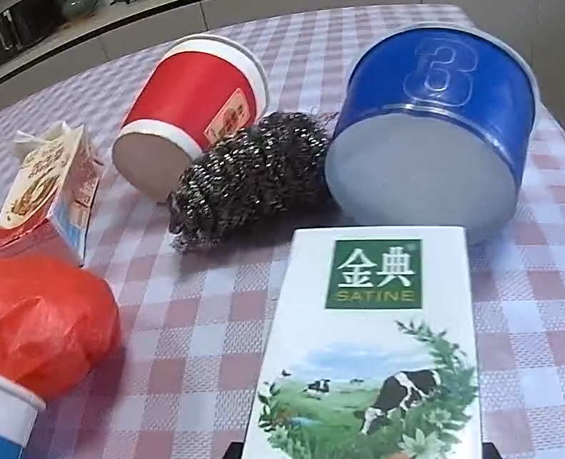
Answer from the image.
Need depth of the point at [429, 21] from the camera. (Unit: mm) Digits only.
409

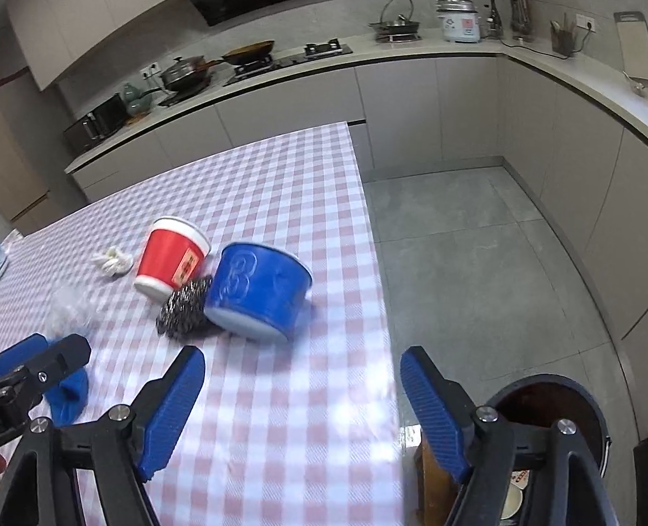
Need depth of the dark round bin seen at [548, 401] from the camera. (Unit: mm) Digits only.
342

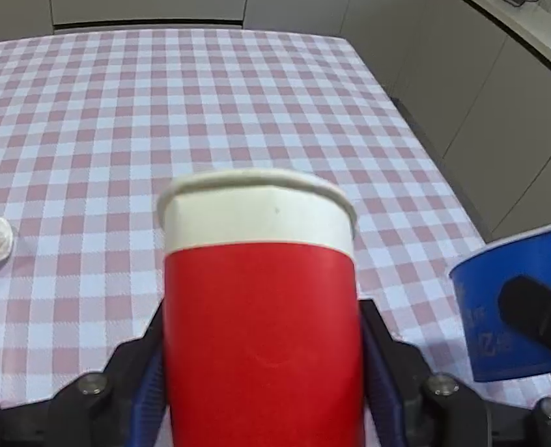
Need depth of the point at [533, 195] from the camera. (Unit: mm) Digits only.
1187

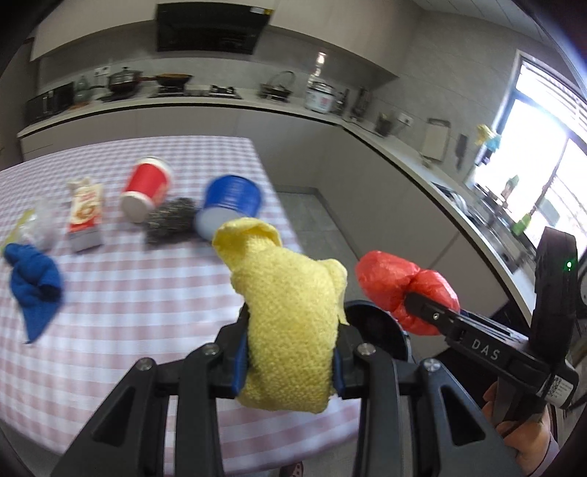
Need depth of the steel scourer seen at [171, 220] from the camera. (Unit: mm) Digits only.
239

